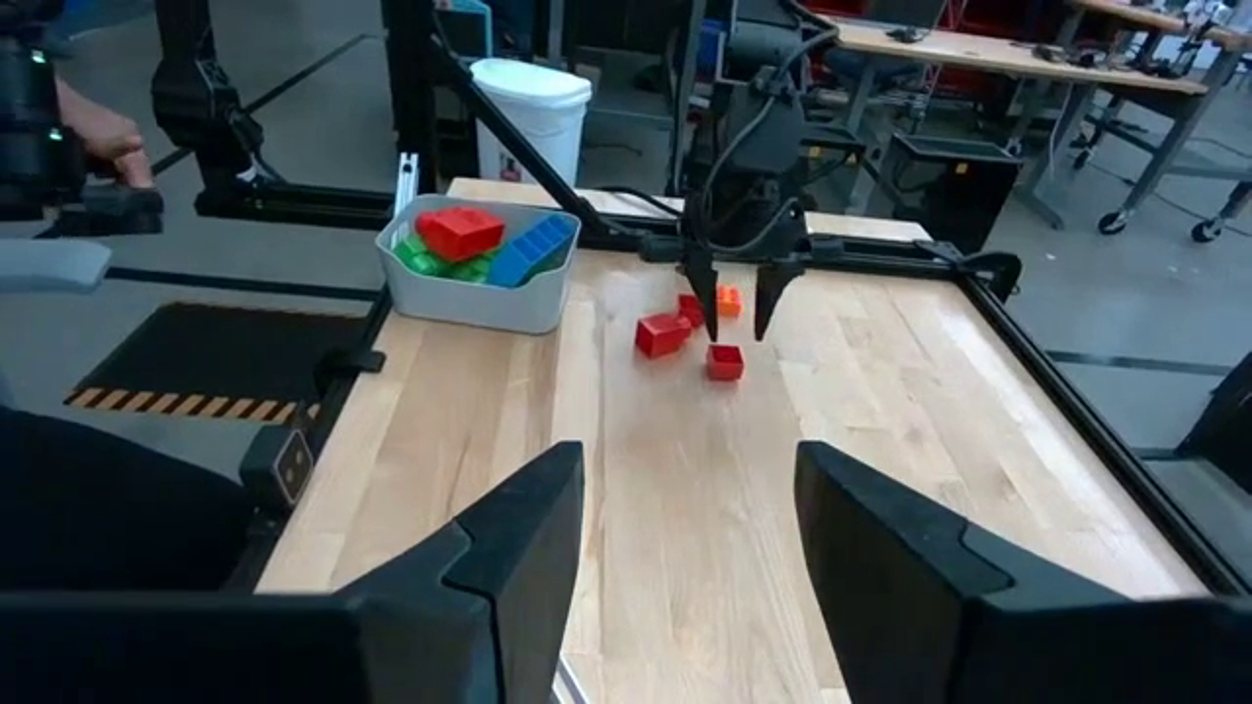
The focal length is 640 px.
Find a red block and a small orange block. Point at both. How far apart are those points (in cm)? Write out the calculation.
Red block: at (462, 231), depth ≈ 65.2 cm
Small orange block: at (736, 309), depth ≈ 73.4 cm
Gap across the image ≈ 30.4 cm
Depth gap = 73.4 - 65.2 = 8.2 cm
Total distance = sqrt(gap across the image^2 + depth gap^2) = sqrt(30.4^2 + 8.2^2) = 31.5 cm
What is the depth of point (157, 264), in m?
2.18
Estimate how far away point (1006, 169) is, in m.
2.43
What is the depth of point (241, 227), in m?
2.45
